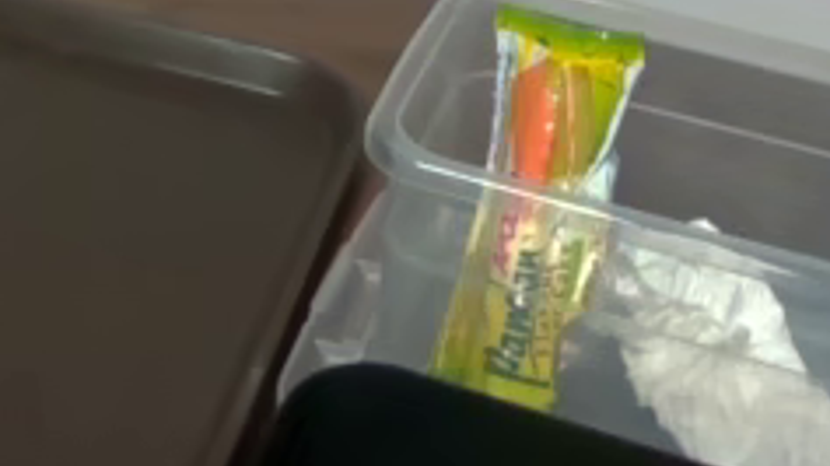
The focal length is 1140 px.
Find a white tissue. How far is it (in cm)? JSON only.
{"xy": [733, 397], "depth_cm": 32.8}
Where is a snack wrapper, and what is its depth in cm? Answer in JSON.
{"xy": [572, 64], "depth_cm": 35.0}
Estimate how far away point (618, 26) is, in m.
0.38
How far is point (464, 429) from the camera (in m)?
0.29
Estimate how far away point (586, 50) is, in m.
0.35
